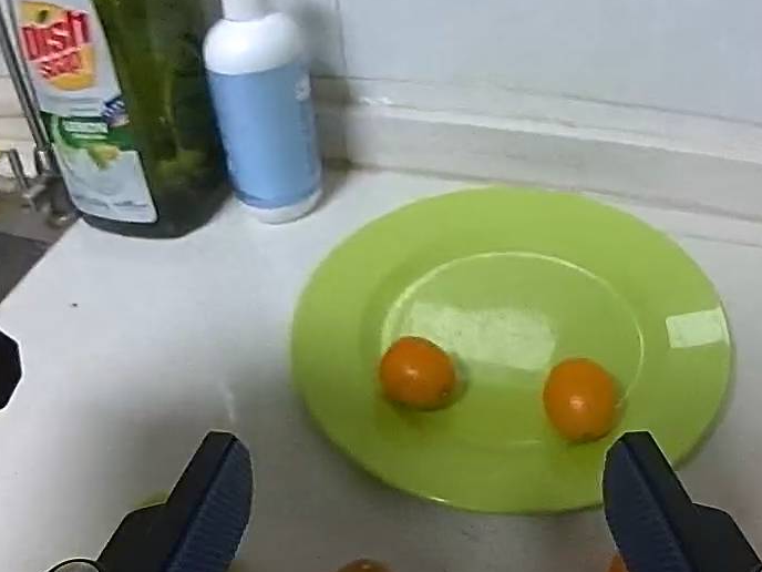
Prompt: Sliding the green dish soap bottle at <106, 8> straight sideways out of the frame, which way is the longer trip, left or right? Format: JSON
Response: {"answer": "right"}

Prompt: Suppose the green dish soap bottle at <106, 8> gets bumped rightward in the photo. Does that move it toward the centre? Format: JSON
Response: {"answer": "yes"}

